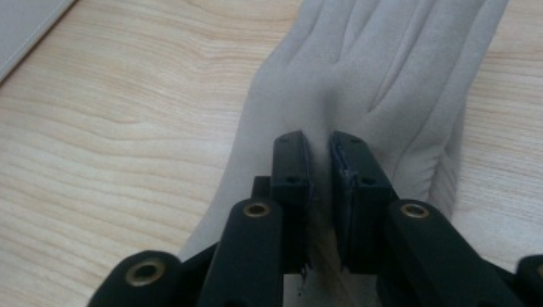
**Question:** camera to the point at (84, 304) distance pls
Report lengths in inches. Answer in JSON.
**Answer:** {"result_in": 5.2}

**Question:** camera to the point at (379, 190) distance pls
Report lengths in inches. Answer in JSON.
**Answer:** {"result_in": 2.8}

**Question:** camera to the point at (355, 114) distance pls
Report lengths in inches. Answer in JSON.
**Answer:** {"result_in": 3.9}

